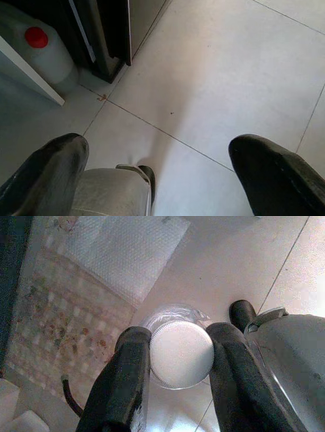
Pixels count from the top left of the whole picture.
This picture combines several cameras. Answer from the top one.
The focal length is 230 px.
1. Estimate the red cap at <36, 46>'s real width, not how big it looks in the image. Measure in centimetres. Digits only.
4.4
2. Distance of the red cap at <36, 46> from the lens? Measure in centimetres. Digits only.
48.1
